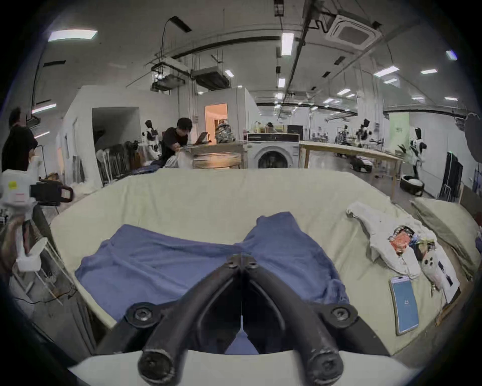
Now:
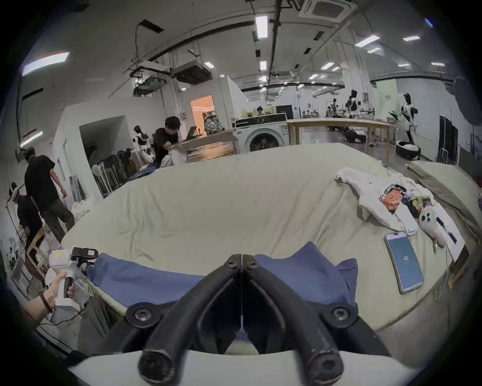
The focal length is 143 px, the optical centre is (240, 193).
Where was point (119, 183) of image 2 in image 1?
[121, 174]
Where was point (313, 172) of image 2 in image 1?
[324, 201]
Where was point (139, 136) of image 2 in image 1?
[149, 130]
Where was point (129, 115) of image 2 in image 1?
[143, 108]
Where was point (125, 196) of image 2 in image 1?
[124, 191]
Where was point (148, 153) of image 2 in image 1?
[155, 149]
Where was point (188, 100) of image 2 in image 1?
[203, 104]
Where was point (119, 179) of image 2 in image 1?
[121, 170]
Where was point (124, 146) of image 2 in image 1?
[133, 138]
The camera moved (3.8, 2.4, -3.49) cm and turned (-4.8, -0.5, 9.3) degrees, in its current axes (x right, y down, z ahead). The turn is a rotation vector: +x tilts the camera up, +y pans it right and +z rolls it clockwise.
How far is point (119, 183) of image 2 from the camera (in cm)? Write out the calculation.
In image 1: (121, 174)
Lens distortion: too large to triangulate
Depth: about 381.9 cm
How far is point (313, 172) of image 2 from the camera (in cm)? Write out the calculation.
In image 1: (324, 201)
Lens distortion: too large to triangulate
Depth: about 56.9 cm
